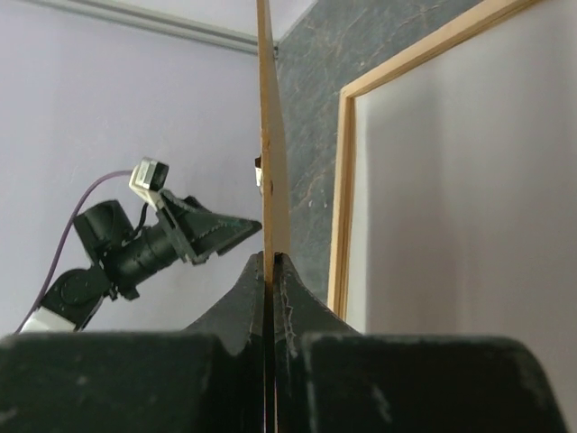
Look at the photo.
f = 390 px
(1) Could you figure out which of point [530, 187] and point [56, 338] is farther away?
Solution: Point [530, 187]
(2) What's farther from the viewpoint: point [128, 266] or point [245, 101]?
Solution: Point [245, 101]
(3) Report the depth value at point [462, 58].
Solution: About 335 millimeters
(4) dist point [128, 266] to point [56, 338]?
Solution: About 500 millimeters
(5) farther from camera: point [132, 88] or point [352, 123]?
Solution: Point [132, 88]
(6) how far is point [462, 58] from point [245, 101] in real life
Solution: About 549 millimeters
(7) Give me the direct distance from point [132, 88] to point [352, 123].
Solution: About 466 millimeters
